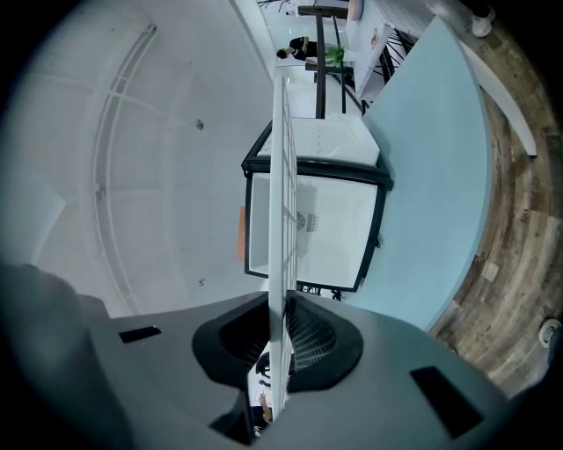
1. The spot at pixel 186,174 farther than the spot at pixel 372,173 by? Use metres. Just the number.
1.89
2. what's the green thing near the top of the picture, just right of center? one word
plant
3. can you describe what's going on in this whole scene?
it's a sideways fisheye view of a bright room with white walls and a wood-look floor, with a gripper at the bottom holding a long, thin white rack. behind the rack is a white box-like unit with black edges next to a pale blue surface. a person in dark clothes is in the background near the top.
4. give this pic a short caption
gripper holding a white rack indoors
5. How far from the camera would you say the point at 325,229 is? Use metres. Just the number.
0.61
